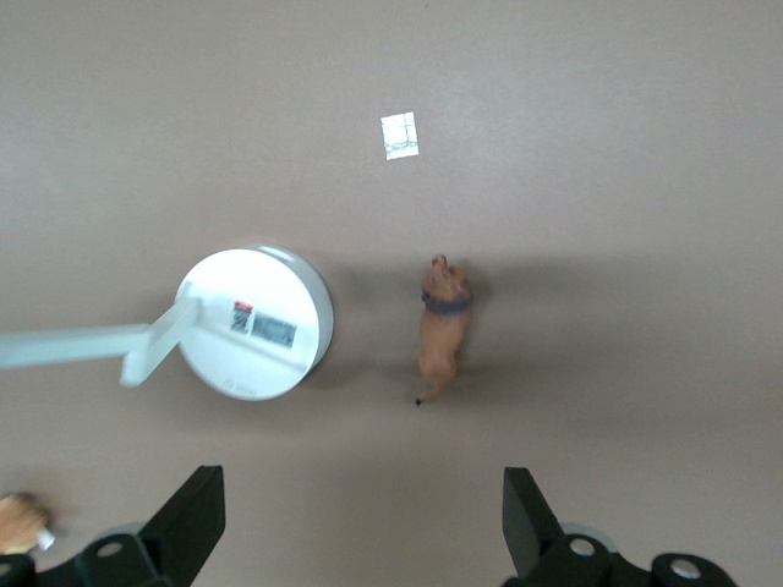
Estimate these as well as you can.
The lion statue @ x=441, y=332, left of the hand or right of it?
Right for the lion statue @ x=441, y=332.
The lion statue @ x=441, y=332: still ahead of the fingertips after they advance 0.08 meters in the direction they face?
Yes.
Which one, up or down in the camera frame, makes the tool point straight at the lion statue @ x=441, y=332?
I'd say up.
